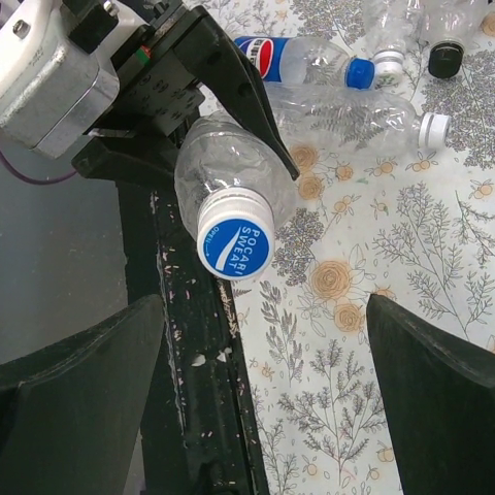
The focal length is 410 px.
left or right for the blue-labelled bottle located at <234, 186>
left
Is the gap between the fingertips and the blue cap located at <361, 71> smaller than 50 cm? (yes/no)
Yes
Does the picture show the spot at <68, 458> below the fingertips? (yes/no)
Yes
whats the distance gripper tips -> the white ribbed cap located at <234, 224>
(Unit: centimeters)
3.1
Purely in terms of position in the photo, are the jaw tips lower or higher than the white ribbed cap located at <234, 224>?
Lower
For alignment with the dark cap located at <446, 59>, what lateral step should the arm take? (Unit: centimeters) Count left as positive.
-16.9
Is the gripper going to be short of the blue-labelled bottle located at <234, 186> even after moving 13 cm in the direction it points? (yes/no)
No
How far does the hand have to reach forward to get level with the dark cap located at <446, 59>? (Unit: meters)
0.306
